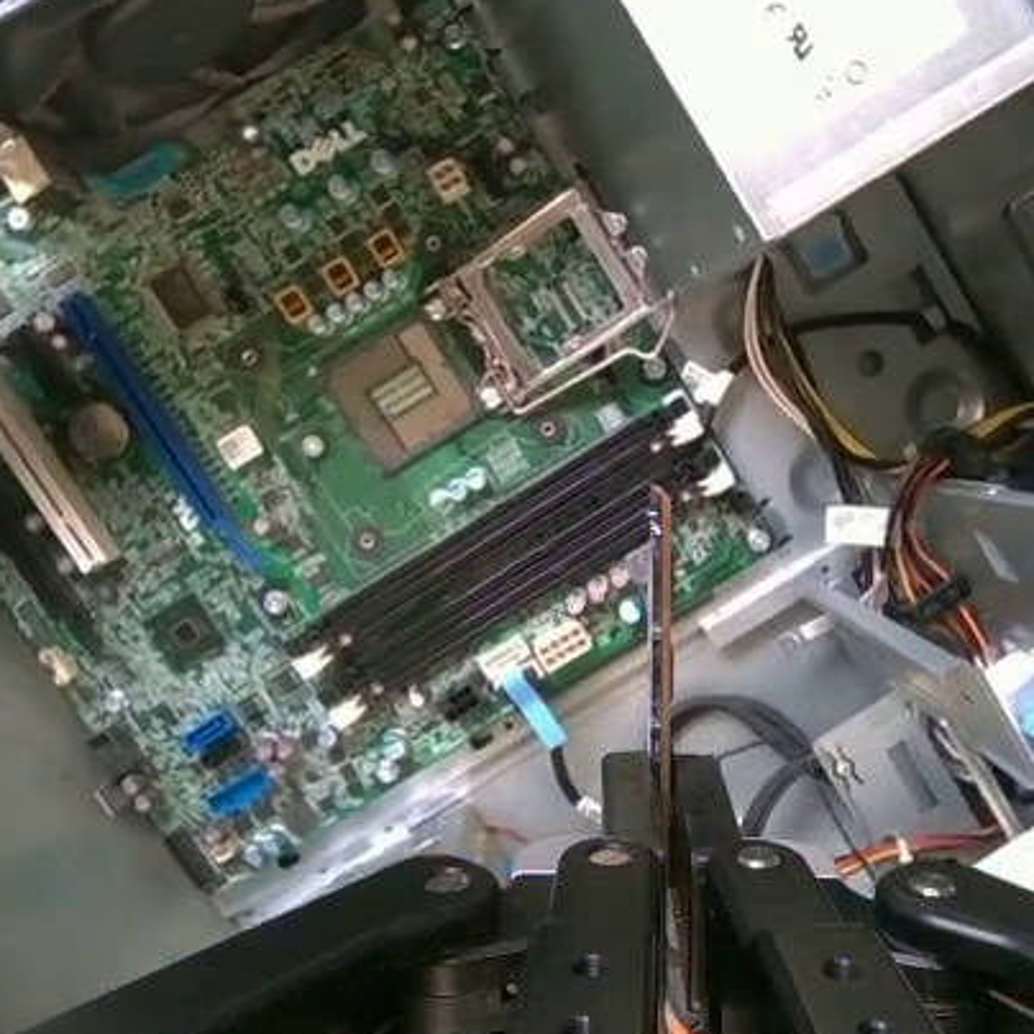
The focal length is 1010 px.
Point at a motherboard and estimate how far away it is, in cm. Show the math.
Position in the image: (295, 423)
Edge pixels: (13, 615), (618, 240)
Apparent size = √((618 - 13)² + (615 - 240)²) = 712 px
Actual size ≈ 24.5 cm
Depth = focal length × actual size / apparent size = 1010 × 24.5 / 712 = 34.8 cm
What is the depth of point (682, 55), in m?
0.210
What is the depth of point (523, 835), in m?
0.385
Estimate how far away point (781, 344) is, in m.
0.355
